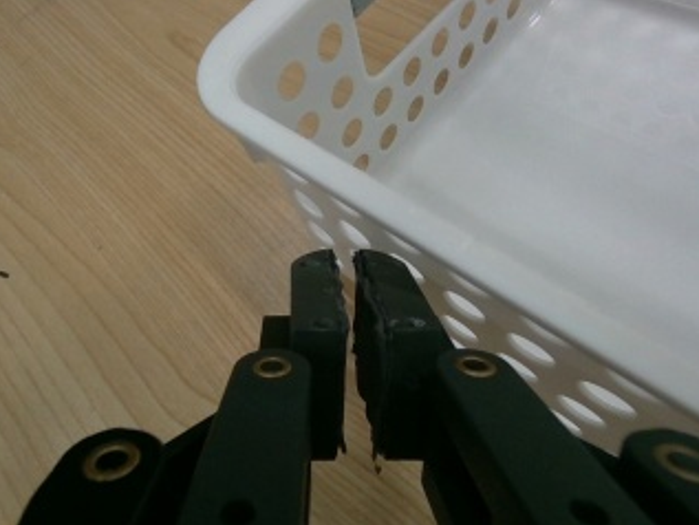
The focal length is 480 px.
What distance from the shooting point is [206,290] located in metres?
0.158

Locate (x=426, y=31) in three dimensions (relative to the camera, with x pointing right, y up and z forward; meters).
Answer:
(0.022, 0.068, 0.143)

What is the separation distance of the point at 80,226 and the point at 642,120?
0.203 m

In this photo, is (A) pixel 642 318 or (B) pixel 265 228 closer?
(A) pixel 642 318

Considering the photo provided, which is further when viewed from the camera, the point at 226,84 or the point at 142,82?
the point at 142,82

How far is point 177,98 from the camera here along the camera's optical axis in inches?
7.91

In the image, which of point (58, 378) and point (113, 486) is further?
point (58, 378)

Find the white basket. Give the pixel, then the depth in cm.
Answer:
(358,186), 7.0 cm

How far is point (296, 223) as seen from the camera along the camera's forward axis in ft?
0.540

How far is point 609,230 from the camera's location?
149mm

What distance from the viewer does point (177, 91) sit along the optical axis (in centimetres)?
20.3

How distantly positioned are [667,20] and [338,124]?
0.135 metres

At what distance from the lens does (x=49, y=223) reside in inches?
7.10

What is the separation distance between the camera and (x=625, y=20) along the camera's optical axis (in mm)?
184

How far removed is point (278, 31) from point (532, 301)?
76mm

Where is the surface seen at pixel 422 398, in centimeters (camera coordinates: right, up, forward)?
(1.1, -2.1, 7.5)

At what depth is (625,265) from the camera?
14.3 cm

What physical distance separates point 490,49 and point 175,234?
13.2cm
